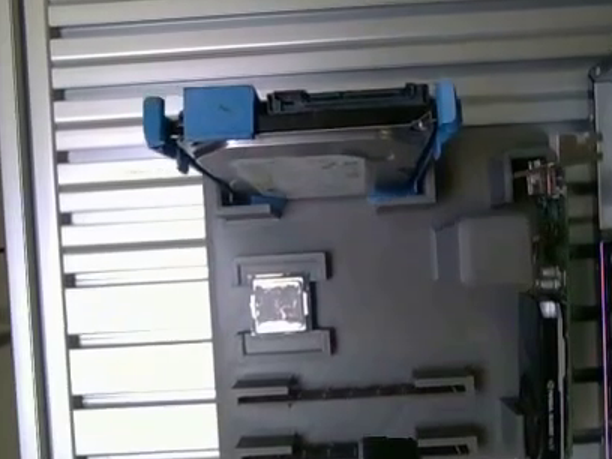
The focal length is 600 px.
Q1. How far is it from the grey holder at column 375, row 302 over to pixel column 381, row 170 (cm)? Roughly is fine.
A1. 11 cm

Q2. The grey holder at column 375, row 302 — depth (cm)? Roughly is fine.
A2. 36 cm

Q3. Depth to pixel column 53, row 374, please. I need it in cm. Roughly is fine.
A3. 39 cm

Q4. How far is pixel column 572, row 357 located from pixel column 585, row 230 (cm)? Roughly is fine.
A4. 8 cm

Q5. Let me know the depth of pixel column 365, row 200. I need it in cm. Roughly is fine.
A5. 37 cm

